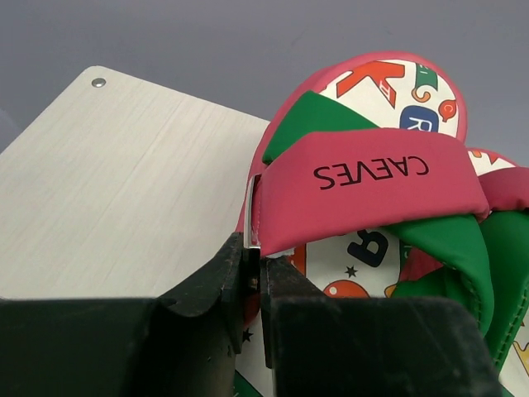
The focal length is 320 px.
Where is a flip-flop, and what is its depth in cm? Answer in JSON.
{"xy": [412, 95], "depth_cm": 16.4}
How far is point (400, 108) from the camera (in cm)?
16.2
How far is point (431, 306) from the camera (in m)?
0.034
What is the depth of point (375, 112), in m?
0.160
